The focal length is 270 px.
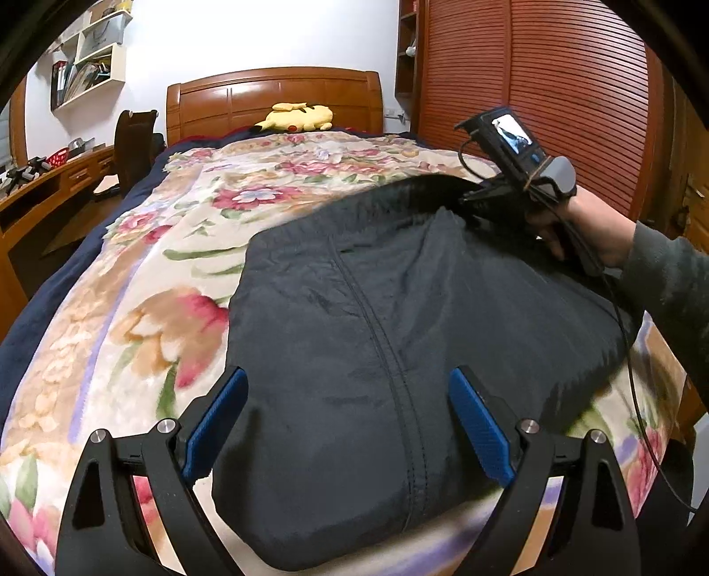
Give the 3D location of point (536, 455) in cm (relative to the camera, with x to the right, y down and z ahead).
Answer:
(5.3, 4.3, 5.4)

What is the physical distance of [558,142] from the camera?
2.184 ft

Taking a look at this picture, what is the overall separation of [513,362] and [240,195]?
0.601 metres

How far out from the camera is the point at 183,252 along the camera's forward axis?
352 mm

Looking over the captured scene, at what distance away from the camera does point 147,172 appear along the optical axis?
0.940m

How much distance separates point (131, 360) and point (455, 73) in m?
1.650

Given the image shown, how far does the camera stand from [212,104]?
3.866ft

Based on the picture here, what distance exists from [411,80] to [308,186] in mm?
1477

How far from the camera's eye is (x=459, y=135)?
115.7 centimetres

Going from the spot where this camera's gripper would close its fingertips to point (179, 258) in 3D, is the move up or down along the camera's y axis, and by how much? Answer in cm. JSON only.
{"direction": "up", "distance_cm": 9.3}

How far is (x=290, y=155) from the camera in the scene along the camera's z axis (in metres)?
0.980

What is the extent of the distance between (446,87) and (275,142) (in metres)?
0.972

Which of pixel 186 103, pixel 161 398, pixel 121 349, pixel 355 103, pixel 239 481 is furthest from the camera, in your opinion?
pixel 355 103

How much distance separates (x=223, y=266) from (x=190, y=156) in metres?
1.143

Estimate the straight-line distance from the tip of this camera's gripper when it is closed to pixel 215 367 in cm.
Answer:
13.8

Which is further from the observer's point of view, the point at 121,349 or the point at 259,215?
the point at 259,215

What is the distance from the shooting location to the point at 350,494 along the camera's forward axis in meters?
0.084

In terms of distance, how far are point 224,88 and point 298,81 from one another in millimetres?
459

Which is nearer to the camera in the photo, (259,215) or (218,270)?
(218,270)

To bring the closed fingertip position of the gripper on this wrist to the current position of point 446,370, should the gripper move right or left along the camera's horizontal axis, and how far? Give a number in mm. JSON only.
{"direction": "right", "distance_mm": 47}

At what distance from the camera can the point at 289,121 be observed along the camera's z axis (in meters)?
1.259

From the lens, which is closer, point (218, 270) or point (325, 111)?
point (218, 270)

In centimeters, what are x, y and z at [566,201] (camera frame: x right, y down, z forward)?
(18.0, -8.1, 16.2)

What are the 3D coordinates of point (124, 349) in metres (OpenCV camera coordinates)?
(-0.228, 0.051, 0.208)

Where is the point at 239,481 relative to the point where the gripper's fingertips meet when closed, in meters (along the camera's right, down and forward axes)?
(-0.044, 0.040, -0.042)

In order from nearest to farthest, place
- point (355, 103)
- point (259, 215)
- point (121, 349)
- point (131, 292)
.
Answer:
1. point (121, 349)
2. point (131, 292)
3. point (259, 215)
4. point (355, 103)

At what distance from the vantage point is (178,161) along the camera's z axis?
0.990m
